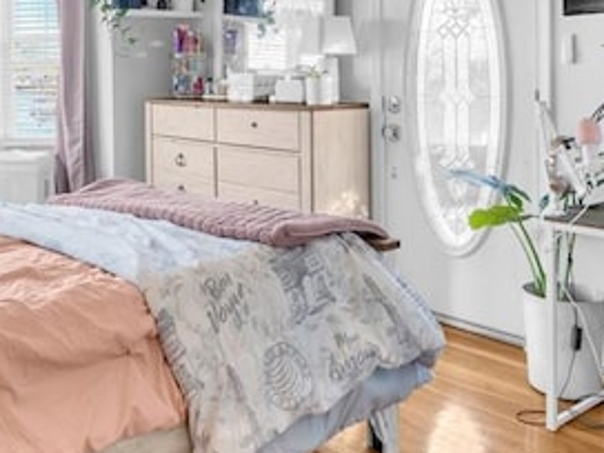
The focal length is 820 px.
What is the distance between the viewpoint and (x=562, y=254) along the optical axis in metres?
3.37

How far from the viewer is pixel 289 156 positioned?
4.12 metres

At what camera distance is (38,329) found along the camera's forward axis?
1808 millimetres

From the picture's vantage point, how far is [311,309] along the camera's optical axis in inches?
93.7

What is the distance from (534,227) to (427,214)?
56 cm

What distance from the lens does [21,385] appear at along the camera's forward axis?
178cm

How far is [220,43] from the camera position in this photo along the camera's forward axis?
5107 millimetres

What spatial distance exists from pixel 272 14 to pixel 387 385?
9.32ft

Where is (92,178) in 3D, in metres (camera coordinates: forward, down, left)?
(5.38, -0.32, 1.42)

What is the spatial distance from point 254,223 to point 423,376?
714 millimetres

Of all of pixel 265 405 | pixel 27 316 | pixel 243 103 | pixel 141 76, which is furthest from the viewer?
pixel 141 76

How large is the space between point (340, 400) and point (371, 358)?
0.50 ft

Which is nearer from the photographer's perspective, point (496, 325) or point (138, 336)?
point (138, 336)

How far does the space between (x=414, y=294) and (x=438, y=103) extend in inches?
65.9

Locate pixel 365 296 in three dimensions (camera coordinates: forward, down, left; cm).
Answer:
(250, 20, -18)

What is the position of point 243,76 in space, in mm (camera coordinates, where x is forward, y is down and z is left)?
(4614, -855, 340)

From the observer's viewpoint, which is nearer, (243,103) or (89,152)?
(243,103)

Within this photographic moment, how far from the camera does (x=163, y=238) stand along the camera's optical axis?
2.45 metres

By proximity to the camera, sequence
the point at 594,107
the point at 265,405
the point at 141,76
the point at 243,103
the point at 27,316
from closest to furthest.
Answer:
the point at 27,316, the point at 265,405, the point at 594,107, the point at 243,103, the point at 141,76

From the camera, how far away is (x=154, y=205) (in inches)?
111

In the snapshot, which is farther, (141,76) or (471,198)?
(141,76)

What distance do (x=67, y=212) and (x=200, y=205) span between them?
49 cm

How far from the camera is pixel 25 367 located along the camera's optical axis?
1.79 metres
